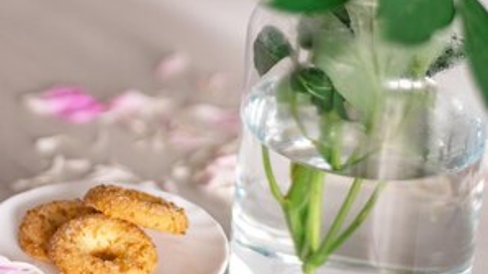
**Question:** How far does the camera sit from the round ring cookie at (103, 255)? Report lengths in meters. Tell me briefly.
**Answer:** 1.20 m.

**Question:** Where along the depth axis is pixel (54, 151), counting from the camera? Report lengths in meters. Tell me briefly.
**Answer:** 1.43 m or so.

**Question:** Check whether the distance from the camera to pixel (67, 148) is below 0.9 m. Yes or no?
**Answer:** No.

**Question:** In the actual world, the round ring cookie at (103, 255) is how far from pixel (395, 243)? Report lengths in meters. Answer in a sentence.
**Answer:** That's roughly 0.16 m.

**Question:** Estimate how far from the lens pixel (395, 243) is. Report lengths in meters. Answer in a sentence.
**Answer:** It's about 1.20 m away.

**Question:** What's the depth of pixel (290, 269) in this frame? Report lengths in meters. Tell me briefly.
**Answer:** About 1.22 m from the camera.

